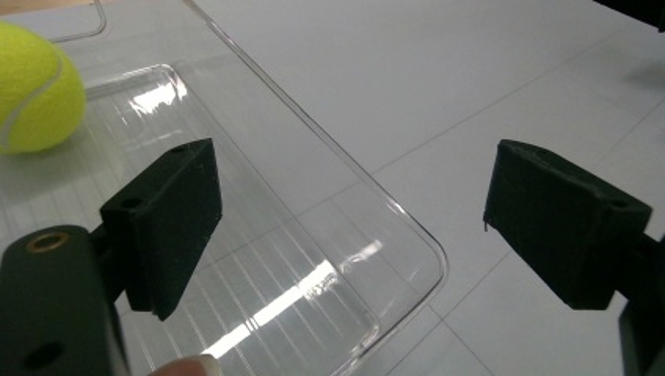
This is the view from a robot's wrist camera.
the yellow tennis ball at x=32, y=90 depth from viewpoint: 17 centimetres
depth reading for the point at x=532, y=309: 18 centimetres
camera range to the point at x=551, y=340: 17 centimetres
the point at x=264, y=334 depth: 15 centimetres
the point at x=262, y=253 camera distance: 18 centimetres
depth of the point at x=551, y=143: 28 centimetres
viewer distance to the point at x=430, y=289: 18 centimetres
